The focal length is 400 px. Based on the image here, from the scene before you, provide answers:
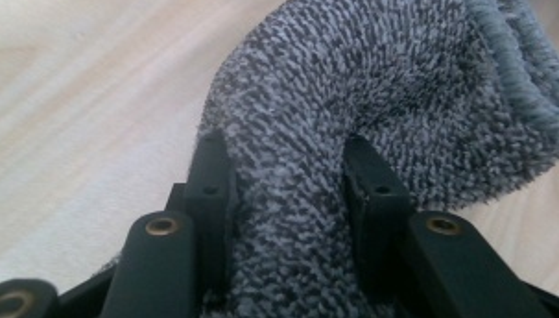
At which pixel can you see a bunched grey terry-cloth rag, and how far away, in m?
[386,110], 0.089 m

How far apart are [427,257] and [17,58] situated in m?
0.131

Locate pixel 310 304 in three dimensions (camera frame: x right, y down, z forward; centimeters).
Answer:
(0.5, 2.2, 6.4)

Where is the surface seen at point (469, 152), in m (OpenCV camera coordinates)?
(0.040, -0.001, 0.088)

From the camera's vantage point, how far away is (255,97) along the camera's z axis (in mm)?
76

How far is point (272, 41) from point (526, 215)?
0.125 metres

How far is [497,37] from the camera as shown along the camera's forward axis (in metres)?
0.085

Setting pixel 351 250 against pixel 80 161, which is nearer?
pixel 351 250

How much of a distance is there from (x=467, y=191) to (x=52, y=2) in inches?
5.58

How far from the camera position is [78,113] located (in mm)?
121

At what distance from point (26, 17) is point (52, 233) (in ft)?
0.248

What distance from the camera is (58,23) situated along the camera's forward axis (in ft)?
0.424

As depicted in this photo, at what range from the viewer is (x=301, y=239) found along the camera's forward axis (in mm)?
66

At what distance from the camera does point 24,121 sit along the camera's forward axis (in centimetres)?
11.5

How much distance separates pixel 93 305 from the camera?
6.1 cm

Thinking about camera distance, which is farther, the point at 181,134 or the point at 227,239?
the point at 181,134

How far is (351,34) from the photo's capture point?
0.081 meters

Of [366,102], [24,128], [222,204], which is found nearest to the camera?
[222,204]
